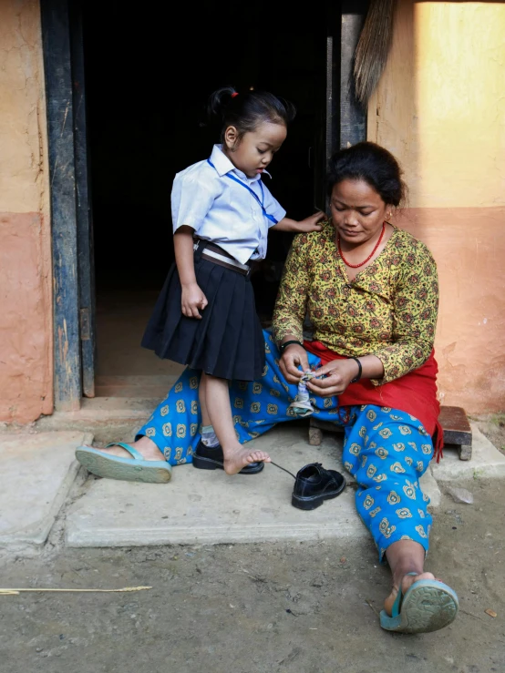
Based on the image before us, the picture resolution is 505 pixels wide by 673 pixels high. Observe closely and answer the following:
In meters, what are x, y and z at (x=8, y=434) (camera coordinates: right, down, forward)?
(-1.07, 0.43, 3.17)

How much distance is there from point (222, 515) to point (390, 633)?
0.74m

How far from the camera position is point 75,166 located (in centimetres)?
316

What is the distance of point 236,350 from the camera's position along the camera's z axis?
2.73 m

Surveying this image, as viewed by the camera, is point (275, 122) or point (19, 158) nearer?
point (275, 122)

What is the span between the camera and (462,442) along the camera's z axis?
2967mm

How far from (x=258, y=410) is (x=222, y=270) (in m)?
0.65

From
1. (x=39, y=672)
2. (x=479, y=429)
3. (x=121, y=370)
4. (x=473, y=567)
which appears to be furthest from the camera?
(x=121, y=370)

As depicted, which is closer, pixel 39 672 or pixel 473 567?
pixel 39 672

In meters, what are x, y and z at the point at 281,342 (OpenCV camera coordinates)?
(0.11, 0.03, 2.83)

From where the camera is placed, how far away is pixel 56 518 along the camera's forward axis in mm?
2543

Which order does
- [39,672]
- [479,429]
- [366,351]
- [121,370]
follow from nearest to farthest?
1. [39,672]
2. [366,351]
3. [479,429]
4. [121,370]

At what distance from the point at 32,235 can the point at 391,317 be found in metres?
1.55

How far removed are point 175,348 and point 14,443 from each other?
2.97 ft

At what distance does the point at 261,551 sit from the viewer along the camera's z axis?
7.92 feet

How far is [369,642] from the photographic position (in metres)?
1.98

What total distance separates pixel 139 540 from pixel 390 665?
3.07ft

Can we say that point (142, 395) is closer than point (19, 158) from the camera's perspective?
No

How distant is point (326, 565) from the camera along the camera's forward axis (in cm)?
235

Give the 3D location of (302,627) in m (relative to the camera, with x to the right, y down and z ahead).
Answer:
(0.14, 0.82, 2.04)

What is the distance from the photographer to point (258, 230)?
9.00 feet

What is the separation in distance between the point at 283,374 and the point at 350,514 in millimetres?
559

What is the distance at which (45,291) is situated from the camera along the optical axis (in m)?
3.16
